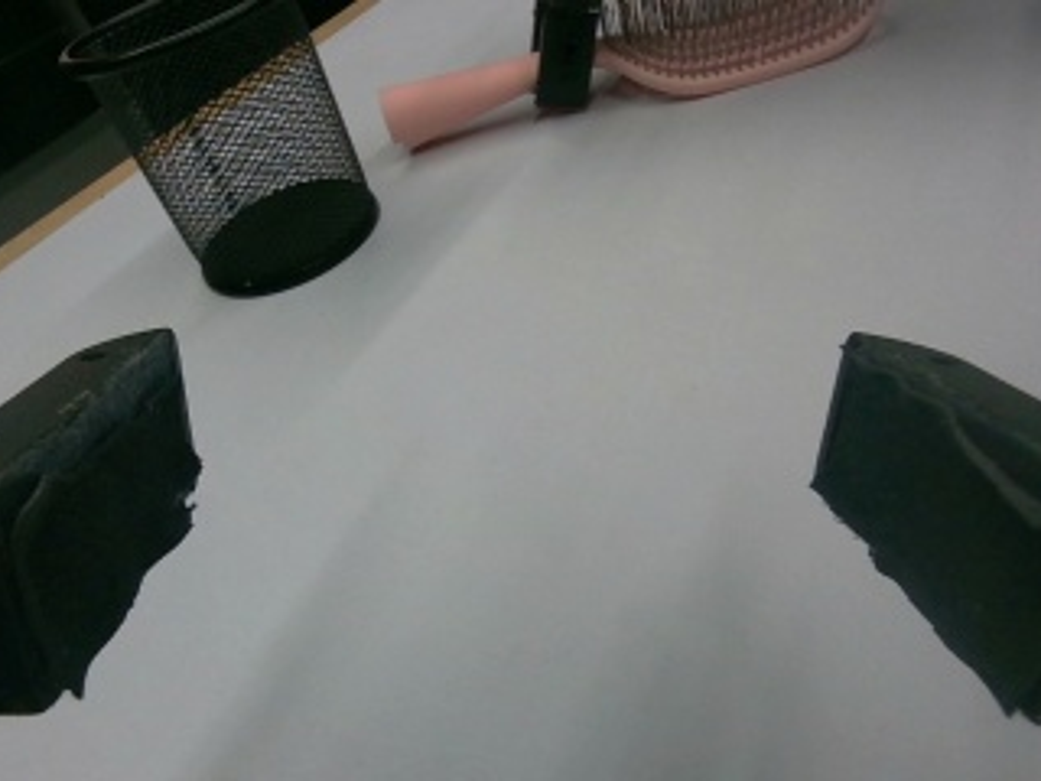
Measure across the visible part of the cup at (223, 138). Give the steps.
True span: about 8.0 cm
Endpoints: (151, 187), (325, 72)
Span in the image = sqrt((325 - 151)^2 + (187 - 72)^2) = 209 px
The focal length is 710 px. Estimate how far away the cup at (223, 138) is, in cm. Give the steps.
Distance = focal length * true span / span in the image = 710 * 8.0 / 209 = 27.2 cm
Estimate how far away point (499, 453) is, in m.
0.190
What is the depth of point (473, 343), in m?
0.228
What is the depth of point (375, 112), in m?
0.406
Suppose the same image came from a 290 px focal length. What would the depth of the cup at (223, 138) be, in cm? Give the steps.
Distance = focal length * true span / span in the image = 290 * 8.0 / 209 = 11.1 cm
